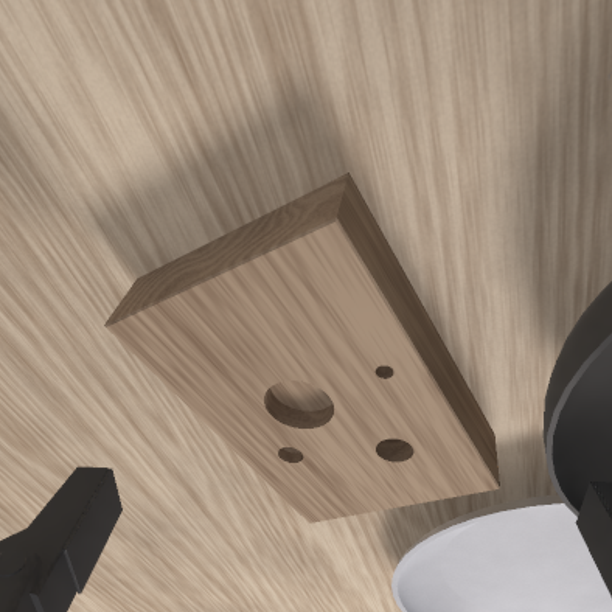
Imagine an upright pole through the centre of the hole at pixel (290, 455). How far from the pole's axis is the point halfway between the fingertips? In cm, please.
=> 3
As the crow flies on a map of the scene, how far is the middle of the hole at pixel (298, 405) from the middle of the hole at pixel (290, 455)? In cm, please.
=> 2
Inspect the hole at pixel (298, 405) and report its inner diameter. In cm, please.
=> 2
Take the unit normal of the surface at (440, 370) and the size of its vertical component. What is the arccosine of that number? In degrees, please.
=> 90
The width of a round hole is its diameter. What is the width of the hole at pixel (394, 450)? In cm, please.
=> 1
